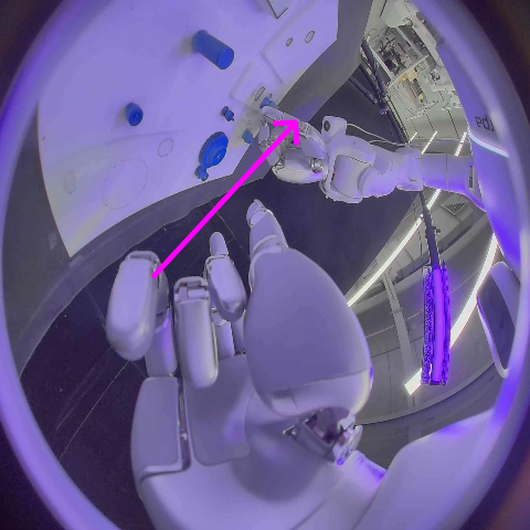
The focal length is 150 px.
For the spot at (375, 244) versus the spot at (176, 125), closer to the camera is the spot at (176, 125).
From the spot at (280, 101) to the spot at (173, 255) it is 69.5 cm.
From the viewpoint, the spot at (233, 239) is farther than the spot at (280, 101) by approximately 65.8 cm.
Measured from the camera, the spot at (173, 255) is 68.2 cm away.
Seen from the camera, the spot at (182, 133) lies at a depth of 15.2 cm.
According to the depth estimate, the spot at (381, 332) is 198.7 cm from the camera.
